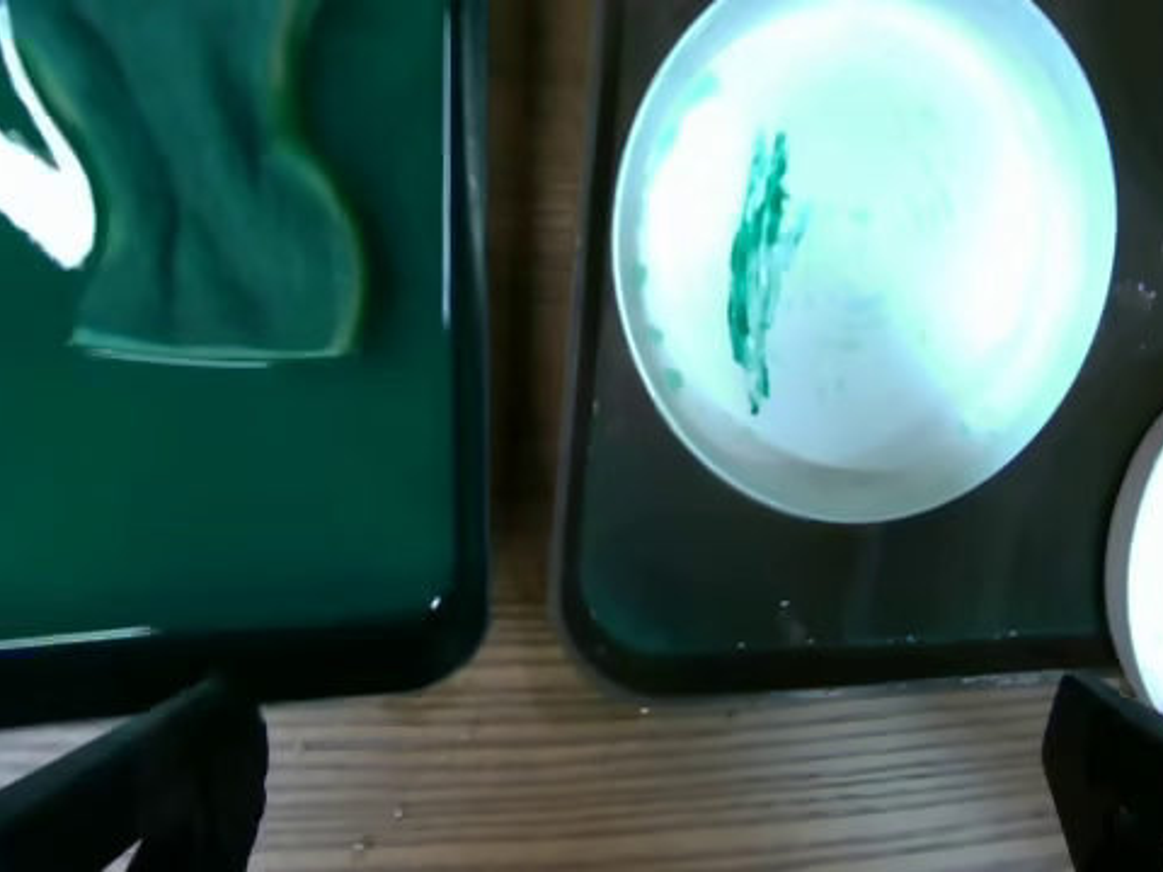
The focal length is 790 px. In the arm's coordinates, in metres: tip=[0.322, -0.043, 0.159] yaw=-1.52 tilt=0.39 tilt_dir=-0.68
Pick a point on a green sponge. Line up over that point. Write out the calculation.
Green sponge: pixel (226, 282)
Where the gripper would land: (515, 454)
Gap right in the picture ≈ -0.074 m
Gap up in the picture ≈ 0.054 m
Picture right, in the arm's axes = (cos(yaw), sin(yaw)) = (cos(-1.52), sin(-1.52)) = (0.051, -0.999)
Picture up, in the arm's axes = (-sin(yaw), cos(yaw)) = (0.999, 0.051)
Move = gap right × picture right + gap up × picture up = -0.074 × (0.051, -0.999) + 0.054 × (0.999, 0.051) = (0.050, 0.077) m
Target = tip + move = (0.322, -0.043) + (0.050, 0.077) = (0.372, 0.034) m
Length of the move = √(0.050² + 0.077²) = 0.092 m
Already lined up (within 0.02 m)? 0.092 ≥ 0.02, so no
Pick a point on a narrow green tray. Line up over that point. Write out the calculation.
Narrow green tray: pixel (161, 524)
Where the gripper would land: (515, 454)
Gap right in the picture ≈ -0.104 m
Gap up in the picture ≈ -0.016 m
Picture right, in the arm's axes = (cos(yaw), sin(yaw)) = (cos(-1.52), sin(-1.52)) = (0.051, -0.999)
Picture up, in the arm's axes = (-sin(yaw), cos(yaw)) = (0.999, 0.051)
Move = gap right × picture right + gap up × picture up = -0.104 × (0.051, -0.999) + (-0.016) × (0.999, 0.051) = (-0.021, 0.103) m
Target = tip + move = (0.322, -0.043) + (-0.021, 0.103) = (0.301, 0.060) m
Length of the move = √((-0.021)² + 0.103²) = 0.105 m
Already lined up (within 0.02 m)? 0.105 ≥ 0.02, so no
